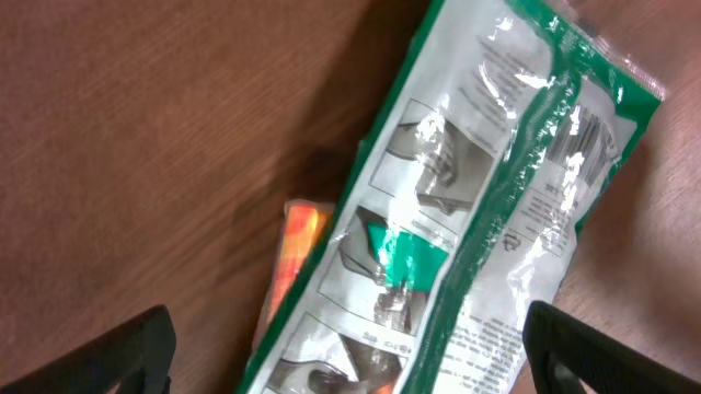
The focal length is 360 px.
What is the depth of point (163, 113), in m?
0.163
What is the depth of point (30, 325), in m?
0.160
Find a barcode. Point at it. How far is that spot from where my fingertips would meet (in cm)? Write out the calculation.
Where the fingertips would meet: at (348, 323), depth ≈ 9.5 cm
Barcode: at (583, 138), depth ≈ 17.2 cm
Ahead = object depth - fingertip depth = 17.2 - 9.5 = 7.7 cm
Right of the fingertips ≈ 11.4 cm
Down from the fingertips ≈ -6.3 cm
Straight-line distance = sqrt(ahead^2 + right^2 + down^2) = sqrt(7.7^2 + 11.4^2 + (-6.3)^2) = 15.1 cm
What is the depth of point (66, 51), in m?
0.156
